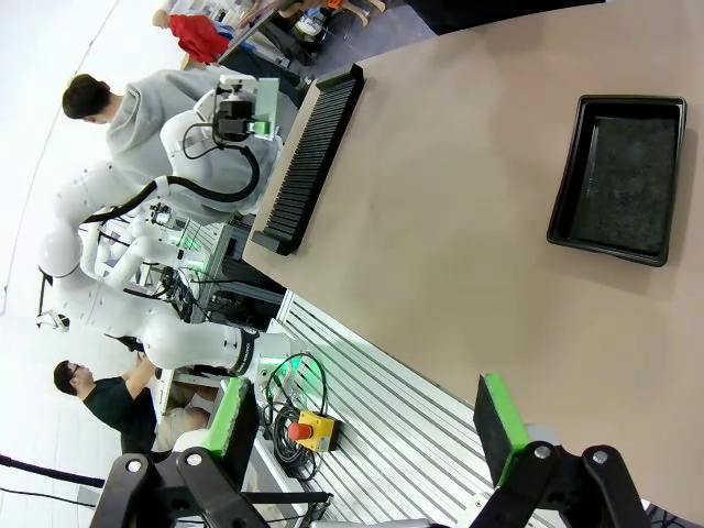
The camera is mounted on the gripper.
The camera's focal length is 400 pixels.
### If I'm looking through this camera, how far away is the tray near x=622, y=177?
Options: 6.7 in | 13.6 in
13.6 in

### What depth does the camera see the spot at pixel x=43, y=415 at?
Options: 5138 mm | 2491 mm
2491 mm

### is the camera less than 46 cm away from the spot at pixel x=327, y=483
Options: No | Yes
No

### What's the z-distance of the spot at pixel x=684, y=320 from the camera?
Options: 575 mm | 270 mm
270 mm

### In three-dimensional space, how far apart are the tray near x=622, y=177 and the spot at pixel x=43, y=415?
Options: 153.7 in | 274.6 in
153.7 in

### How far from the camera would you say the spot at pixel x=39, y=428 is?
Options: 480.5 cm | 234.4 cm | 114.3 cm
234.4 cm

